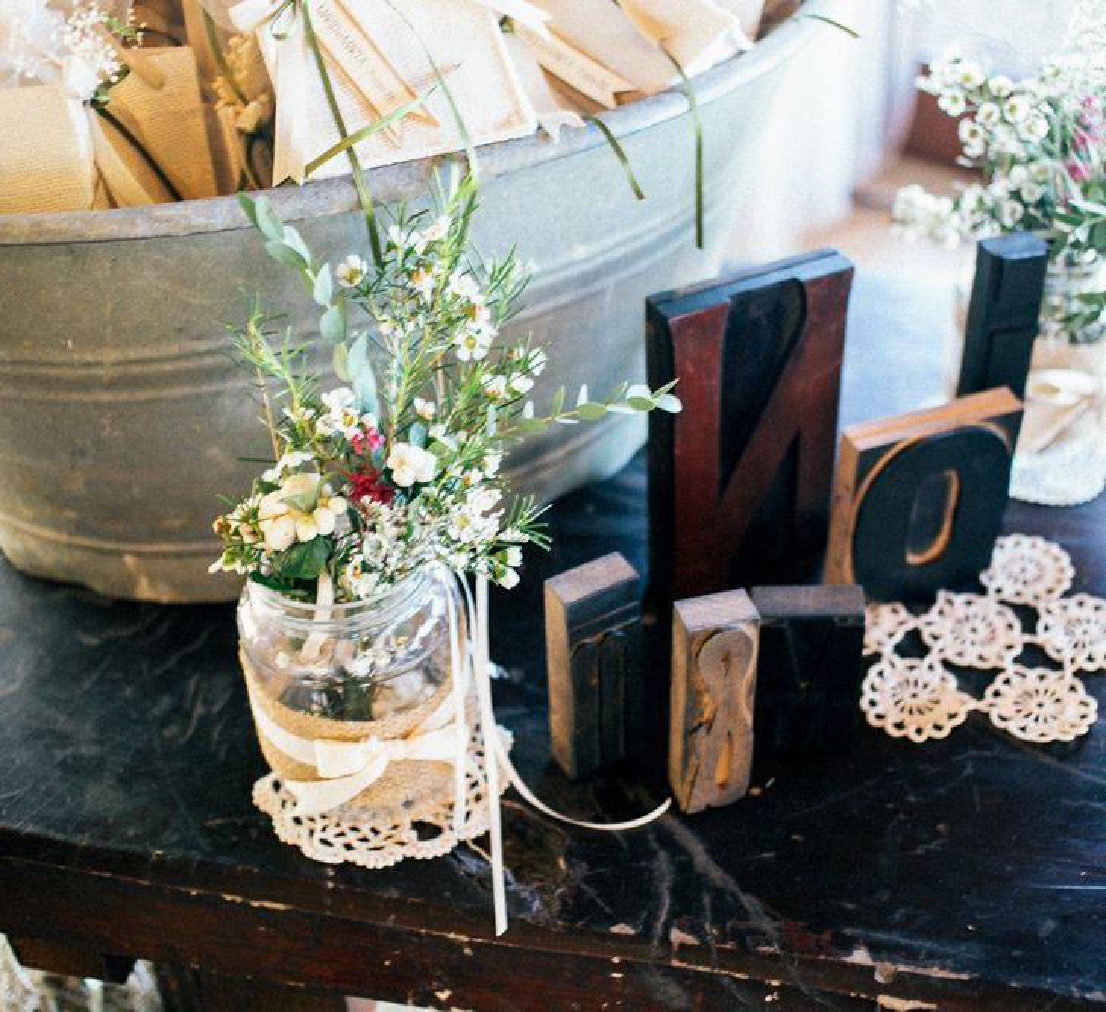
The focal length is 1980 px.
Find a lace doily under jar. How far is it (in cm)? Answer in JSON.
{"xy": [375, 829], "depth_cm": 81.7}
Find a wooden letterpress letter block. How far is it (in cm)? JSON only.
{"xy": [744, 424], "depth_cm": 88.0}
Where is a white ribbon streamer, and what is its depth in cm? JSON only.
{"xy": [507, 765], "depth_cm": 81.8}
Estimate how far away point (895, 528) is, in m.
0.889
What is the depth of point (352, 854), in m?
0.802
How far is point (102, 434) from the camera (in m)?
0.845
